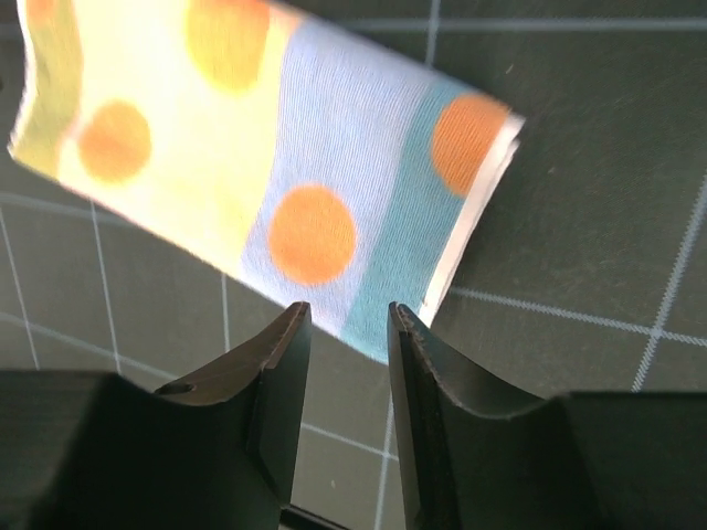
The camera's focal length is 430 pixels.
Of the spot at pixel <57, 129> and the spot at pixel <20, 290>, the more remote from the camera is the spot at pixel <20, 290>.
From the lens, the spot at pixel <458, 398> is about 7 centimeters away.
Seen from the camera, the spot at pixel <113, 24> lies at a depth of 21 centimeters.
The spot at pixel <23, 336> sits 37 centimeters from the camera.
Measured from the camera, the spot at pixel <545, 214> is 17 centimeters away.
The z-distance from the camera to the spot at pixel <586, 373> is 19 centimeters.
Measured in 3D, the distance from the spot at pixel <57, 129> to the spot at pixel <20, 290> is 18 centimeters.
